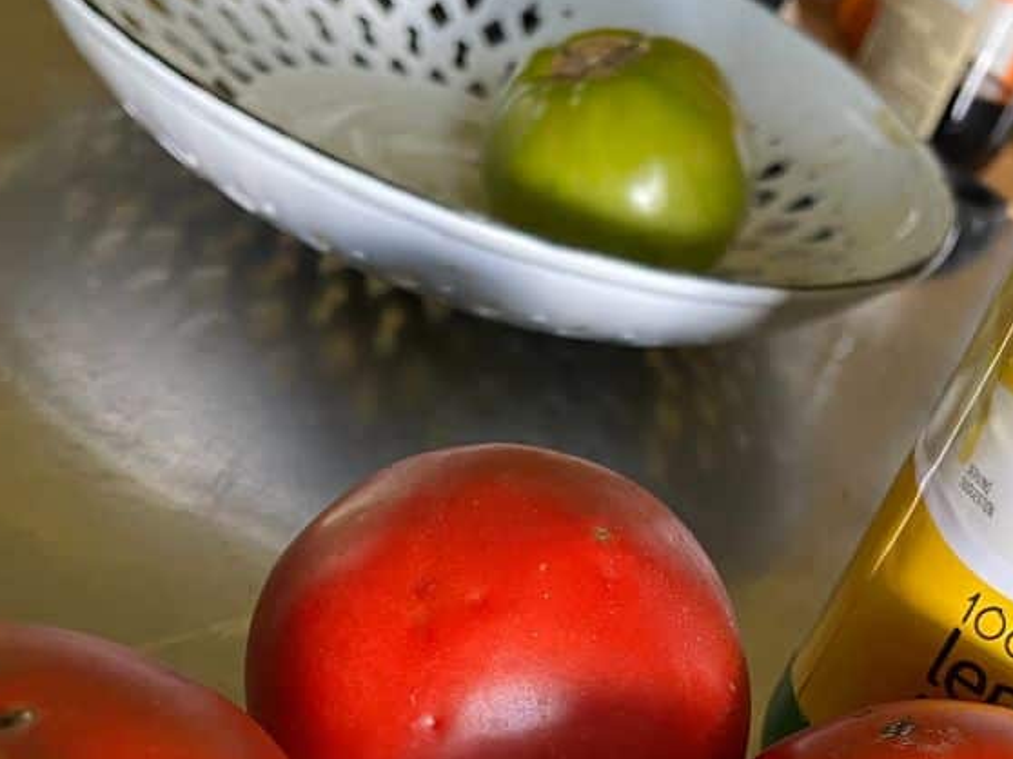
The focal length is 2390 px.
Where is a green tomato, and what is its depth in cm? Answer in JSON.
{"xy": [621, 149], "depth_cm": 46.3}
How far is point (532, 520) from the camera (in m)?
0.320
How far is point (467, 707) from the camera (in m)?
0.313
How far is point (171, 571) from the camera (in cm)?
40.2
